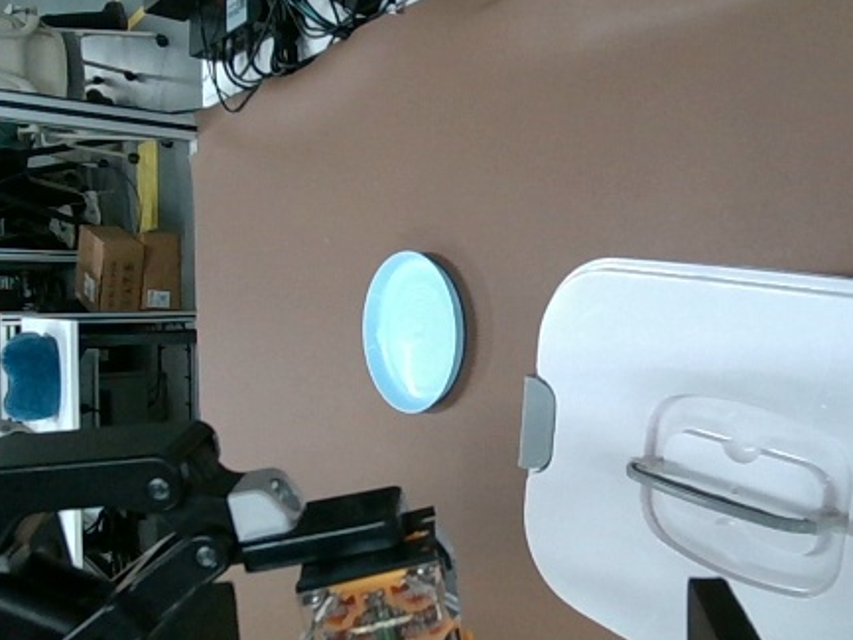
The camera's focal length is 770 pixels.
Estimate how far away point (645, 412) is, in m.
0.457
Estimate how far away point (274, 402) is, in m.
1.146
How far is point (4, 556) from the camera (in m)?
0.198
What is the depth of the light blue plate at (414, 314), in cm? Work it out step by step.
Real size ≈ 17.7 cm
Opposite edges: (413, 253), (413, 412)
Apparent size = 412 - 253 = 159 px
Depth = focal length * real size / apparent size = 770 * 17.7 / 159 = 85.7 cm
